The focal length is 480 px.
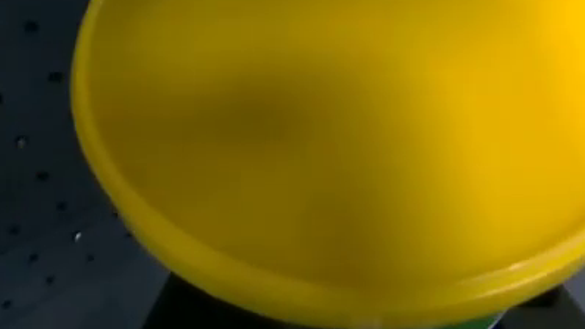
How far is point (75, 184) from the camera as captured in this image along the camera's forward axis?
274mm

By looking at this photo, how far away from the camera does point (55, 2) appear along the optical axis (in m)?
0.222

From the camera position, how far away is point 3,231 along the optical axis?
259 mm

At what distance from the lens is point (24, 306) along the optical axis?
285 millimetres

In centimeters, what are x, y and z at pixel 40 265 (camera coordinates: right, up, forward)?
(-14.7, -5.9, 28.1)

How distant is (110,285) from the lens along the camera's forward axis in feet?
0.979

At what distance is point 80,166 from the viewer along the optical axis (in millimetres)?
270

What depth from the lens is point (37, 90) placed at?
237mm

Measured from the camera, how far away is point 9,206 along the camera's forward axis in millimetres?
256

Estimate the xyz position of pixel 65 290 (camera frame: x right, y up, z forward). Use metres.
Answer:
(-0.140, -0.078, 0.297)

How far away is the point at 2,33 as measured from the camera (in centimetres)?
21.6

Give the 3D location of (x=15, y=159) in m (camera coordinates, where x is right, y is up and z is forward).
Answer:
(-0.140, 0.002, 0.246)
